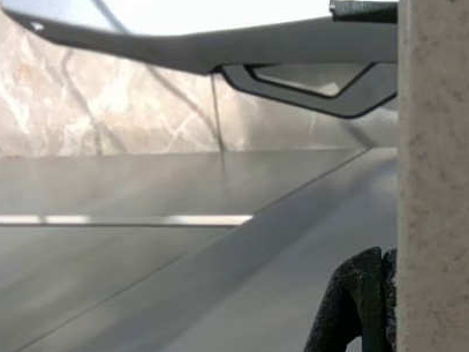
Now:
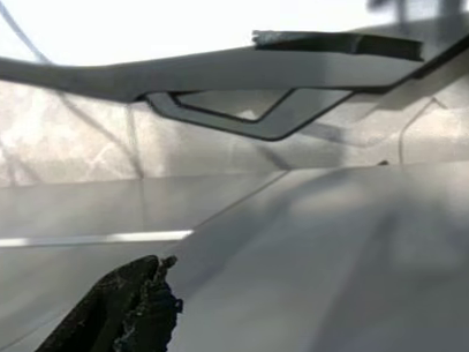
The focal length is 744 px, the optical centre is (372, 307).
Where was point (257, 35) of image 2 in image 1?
[335, 5]
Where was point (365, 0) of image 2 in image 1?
out of view
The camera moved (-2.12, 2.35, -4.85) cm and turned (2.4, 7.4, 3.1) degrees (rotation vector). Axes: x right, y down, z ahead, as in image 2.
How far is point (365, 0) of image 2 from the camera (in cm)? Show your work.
Match in image 1: out of view, so can't triangulate
Depth ≈ 71.4 cm
